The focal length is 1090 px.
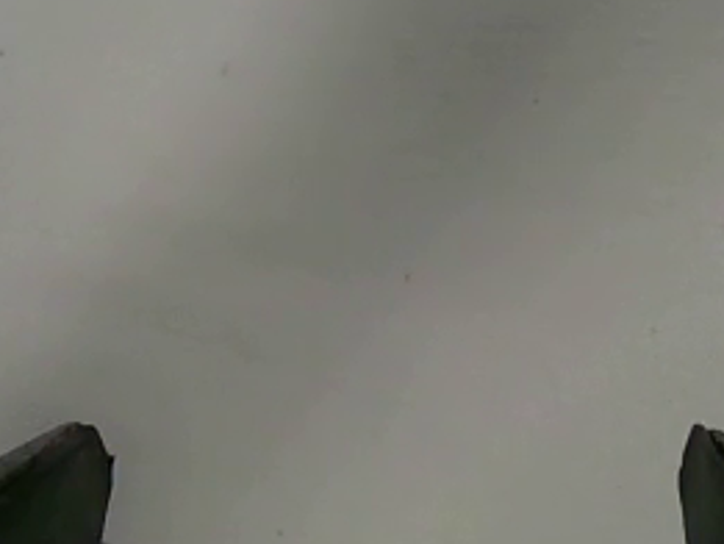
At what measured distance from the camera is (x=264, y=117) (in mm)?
430

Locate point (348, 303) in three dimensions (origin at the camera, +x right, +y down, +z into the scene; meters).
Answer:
(-0.004, 0.011, 0.379)

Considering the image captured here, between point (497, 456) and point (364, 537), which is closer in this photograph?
point (497, 456)

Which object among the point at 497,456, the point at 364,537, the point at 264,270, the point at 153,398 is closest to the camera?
the point at 497,456

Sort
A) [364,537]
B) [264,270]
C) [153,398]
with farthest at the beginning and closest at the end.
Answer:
[153,398]
[264,270]
[364,537]

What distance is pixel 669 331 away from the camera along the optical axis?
290 millimetres

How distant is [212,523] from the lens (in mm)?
408

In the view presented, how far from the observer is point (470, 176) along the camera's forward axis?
1.149ft

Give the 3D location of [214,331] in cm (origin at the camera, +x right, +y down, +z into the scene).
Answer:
(-5.6, 2.4, 42.7)

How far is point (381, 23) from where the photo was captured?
0.393 metres

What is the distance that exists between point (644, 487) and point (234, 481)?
0.171 m

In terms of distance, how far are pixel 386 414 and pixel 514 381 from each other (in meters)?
0.052

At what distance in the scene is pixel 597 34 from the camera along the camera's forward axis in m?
0.325

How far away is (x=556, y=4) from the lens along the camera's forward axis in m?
0.338

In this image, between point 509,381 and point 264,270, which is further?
point 264,270

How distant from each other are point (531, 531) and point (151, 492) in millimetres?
185

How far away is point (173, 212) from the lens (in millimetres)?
460

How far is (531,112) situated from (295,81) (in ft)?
0.379

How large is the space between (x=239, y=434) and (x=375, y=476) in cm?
7.2

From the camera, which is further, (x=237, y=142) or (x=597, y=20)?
(x=237, y=142)

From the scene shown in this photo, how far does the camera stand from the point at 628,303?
0.986 feet

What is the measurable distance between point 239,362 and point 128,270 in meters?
0.089

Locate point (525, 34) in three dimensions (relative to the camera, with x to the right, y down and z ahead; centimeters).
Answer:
(5.2, -7.5, 34.5)
